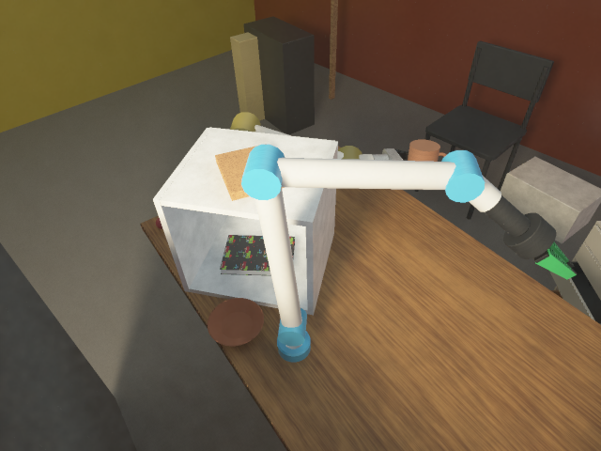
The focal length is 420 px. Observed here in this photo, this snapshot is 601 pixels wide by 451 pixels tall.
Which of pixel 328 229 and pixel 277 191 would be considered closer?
pixel 277 191

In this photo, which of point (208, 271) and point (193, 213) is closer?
point (193, 213)

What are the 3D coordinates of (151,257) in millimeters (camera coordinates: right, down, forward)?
(-846, 184, 2400)

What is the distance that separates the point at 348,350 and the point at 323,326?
0.299 ft

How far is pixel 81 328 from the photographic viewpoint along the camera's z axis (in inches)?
81.58

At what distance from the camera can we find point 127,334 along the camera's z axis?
2042 millimetres

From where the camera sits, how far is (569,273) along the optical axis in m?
0.751

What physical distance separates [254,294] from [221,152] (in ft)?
1.257

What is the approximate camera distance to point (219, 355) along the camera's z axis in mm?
1947

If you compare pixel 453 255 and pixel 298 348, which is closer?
pixel 298 348

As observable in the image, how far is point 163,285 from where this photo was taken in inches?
88.78

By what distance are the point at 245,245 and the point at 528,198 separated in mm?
1925

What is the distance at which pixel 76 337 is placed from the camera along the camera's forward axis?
2.034 meters

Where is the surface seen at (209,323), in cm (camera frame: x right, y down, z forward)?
(-22.9, 24.8, 106.6)

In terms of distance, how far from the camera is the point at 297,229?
1.312m

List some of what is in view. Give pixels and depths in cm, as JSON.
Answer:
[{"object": "plate", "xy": [235, 321], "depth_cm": 108.7}]

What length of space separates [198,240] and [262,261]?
18.7 centimetres

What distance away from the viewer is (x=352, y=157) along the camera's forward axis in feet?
4.097
